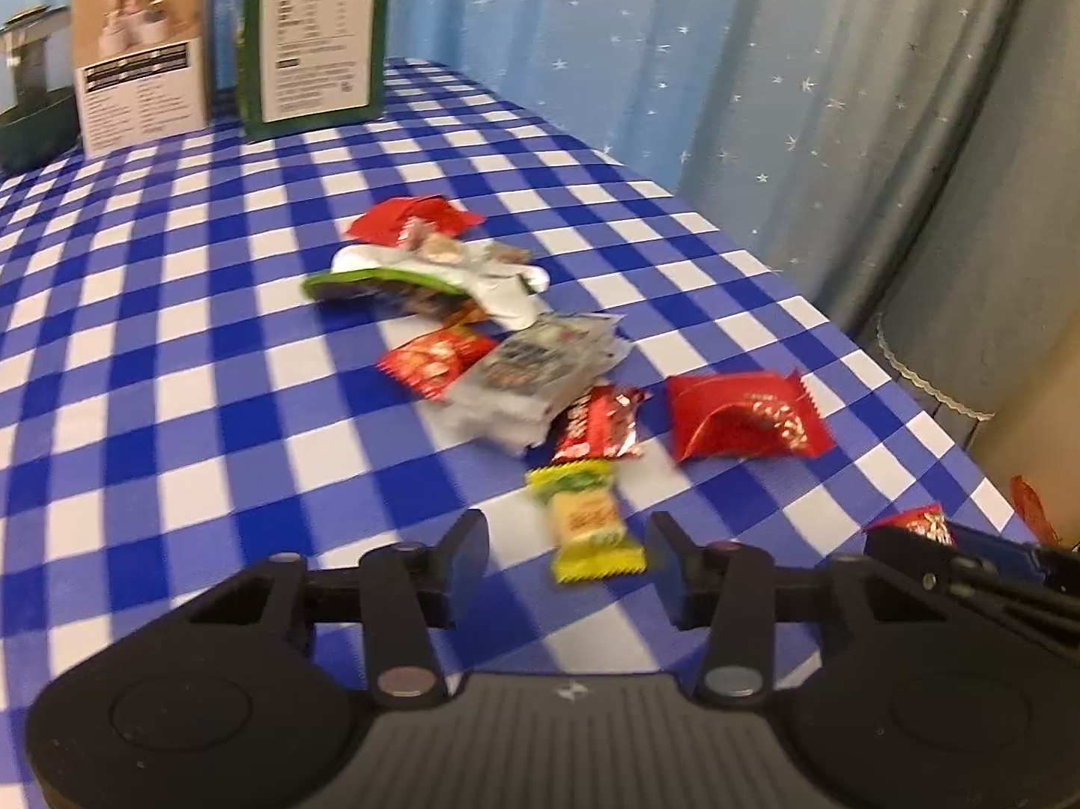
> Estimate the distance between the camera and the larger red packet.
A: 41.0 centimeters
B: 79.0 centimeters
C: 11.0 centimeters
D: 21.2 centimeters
D
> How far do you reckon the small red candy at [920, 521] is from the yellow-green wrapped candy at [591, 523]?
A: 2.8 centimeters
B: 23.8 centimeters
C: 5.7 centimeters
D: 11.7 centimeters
D
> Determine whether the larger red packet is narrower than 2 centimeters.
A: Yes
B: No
B
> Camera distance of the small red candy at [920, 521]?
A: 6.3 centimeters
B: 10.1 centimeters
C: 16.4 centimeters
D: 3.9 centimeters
C
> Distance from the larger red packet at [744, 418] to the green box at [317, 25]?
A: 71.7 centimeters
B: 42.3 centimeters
B
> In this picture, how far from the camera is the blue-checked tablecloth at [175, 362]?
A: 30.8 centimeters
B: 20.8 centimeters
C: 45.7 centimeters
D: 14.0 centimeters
B
